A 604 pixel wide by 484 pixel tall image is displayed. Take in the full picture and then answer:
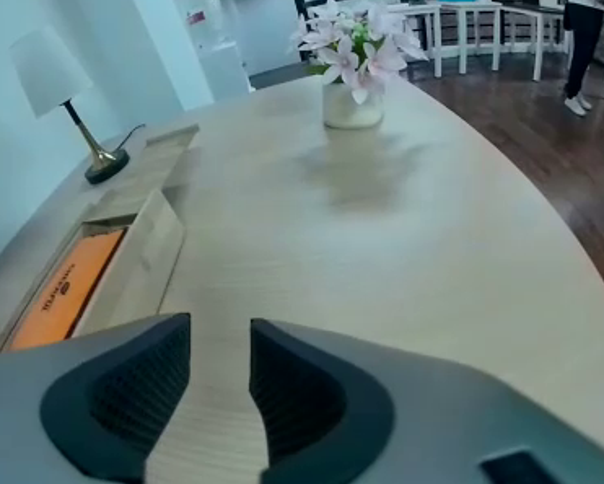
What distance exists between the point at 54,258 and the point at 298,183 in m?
0.323

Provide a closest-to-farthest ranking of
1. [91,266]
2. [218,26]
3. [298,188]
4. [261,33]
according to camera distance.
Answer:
[91,266], [298,188], [218,26], [261,33]

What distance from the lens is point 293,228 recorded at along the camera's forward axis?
28.4 cm

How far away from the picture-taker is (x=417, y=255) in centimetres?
24.1

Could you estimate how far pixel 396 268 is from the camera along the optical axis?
9.32 inches

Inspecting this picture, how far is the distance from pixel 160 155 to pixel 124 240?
0.194m

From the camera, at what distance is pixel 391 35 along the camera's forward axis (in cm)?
27.4

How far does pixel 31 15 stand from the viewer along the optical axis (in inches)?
10.20

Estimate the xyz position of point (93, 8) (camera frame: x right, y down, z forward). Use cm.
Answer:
(-78.5, -95.2, 47.3)

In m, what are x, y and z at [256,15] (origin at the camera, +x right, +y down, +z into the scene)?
(-0.632, -4.726, 3.835)

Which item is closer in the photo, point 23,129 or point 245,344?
point 245,344

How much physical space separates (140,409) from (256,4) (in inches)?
243.90

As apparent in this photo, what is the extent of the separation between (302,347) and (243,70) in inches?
71.50

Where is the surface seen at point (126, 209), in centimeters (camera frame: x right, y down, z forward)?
(-19.7, -3.2, 22.9)

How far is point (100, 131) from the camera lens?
68.1cm

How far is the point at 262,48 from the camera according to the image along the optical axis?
14.089 ft

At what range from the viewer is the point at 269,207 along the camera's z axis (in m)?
0.313

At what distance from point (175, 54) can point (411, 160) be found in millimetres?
1201

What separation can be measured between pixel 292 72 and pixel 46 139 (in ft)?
14.160

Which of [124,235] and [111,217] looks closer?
[124,235]

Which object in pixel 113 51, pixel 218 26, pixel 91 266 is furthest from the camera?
pixel 218 26

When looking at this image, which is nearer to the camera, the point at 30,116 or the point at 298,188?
the point at 298,188

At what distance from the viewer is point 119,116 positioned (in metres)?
0.797
